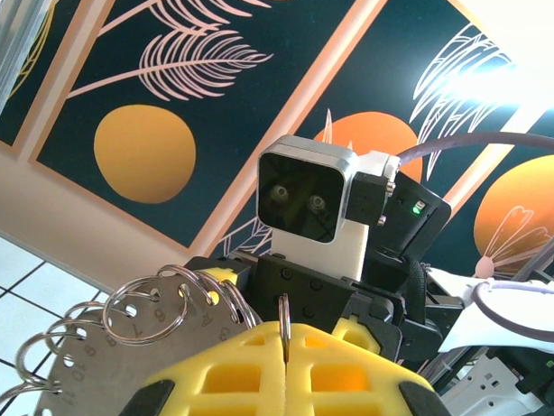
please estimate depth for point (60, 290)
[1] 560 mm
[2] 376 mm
1
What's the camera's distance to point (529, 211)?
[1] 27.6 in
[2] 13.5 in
1
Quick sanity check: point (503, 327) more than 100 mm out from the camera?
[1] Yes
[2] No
1
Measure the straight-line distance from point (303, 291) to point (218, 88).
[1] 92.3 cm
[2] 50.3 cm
2
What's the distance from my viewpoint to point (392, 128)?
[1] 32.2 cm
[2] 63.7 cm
2
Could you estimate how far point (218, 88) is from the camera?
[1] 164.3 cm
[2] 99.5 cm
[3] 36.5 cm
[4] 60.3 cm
4
